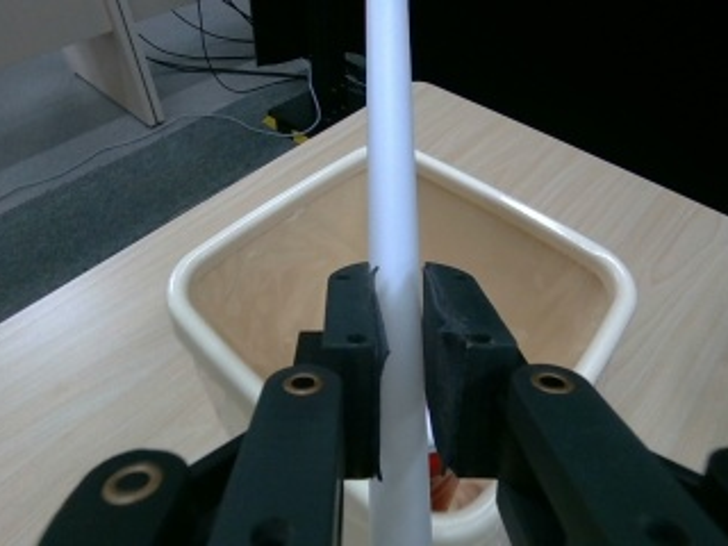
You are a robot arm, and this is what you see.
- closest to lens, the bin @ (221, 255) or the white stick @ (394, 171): the white stick
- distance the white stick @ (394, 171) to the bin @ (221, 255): 5.0 inches
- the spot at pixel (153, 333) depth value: 14.3 inches
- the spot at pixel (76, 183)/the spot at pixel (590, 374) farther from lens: the spot at pixel (76, 183)
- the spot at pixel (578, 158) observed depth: 20.0 inches
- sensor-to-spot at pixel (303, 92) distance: 69.8 inches
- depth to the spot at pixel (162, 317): 14.7 inches
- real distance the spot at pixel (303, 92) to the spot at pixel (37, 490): 66.0 inches
